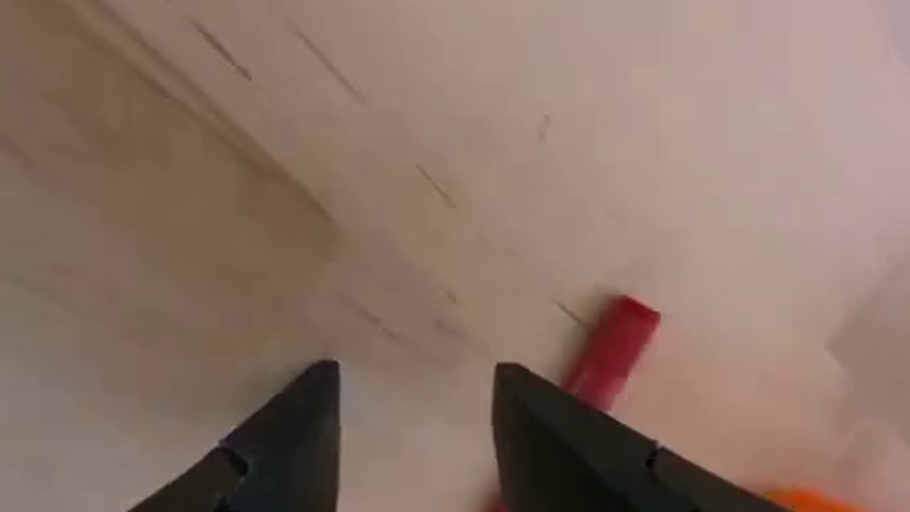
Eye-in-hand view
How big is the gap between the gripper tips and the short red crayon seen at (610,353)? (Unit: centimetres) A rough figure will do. 4 cm
